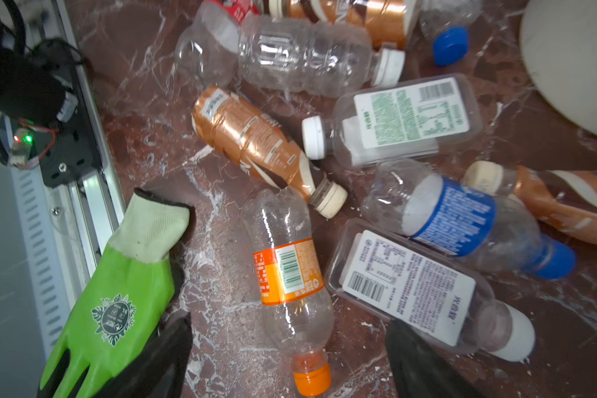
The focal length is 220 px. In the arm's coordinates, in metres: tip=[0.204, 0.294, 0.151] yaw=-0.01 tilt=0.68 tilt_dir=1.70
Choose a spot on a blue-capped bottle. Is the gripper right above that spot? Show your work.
Blue-capped bottle: pixel (481, 228)
Spot straight below the gripper: (295, 292)
Error right in the image ≈ 0.141 m
Error up in the image ≈ 0.043 m
Image right, in the arm's axes = (cos(yaw), sin(yaw)) = (cos(-0.01), sin(-0.01)) = (1.000, -0.010)
Image up, in the arm's axes = (-sin(yaw), cos(yaw)) = (0.010, 1.000)
Move = error right × image right + error up × image up = 0.141 × (1.000, -0.010) + 0.043 × (0.010, 1.000) = (0.141, 0.042) m
New position = tip + move = (0.204, 0.294) + (0.141, 0.042) = (0.345, 0.336) m
Distance to move = √(0.141² + 0.042²) = 0.147 m
Lined up (within 0.02 m)? 0.147 ≥ 0.02, so no
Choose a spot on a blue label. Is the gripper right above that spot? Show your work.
Blue label: pixel (456, 228)
Spot straight below the gripper: (295, 292)
Error right in the image ≈ 0.126 m
Error up in the image ≈ 0.044 m
Image right, in the arm's axes = (cos(yaw), sin(yaw)) = (cos(-0.01), sin(-0.01)) = (1.000, -0.010)
Image up, in the arm's axes = (-sin(yaw), cos(yaw)) = (0.010, 1.000)
Move = error right × image right + error up × image up = 0.126 × (1.000, -0.010) + 0.044 × (0.010, 1.000) = (0.126, 0.043) m
New position = tip + move = (0.204, 0.294) + (0.126, 0.043) = (0.330, 0.337) m
Distance to move = √(0.126² + 0.043²) = 0.133 m
Lined up (within 0.02 m)? 0.133 ≥ 0.02, so no
